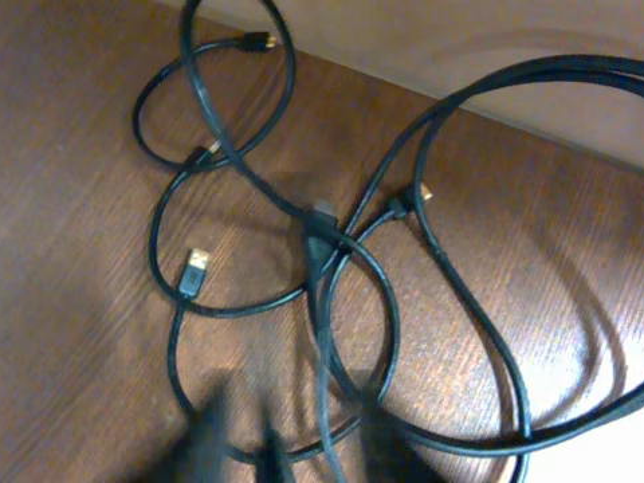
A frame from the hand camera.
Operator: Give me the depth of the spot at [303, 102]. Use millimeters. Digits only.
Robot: 316
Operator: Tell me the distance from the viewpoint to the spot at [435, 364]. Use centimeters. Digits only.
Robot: 25
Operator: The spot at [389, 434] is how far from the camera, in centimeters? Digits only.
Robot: 7
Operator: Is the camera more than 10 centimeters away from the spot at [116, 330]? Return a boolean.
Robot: True
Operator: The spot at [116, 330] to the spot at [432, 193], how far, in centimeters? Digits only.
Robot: 22
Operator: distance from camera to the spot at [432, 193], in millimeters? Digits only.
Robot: 282
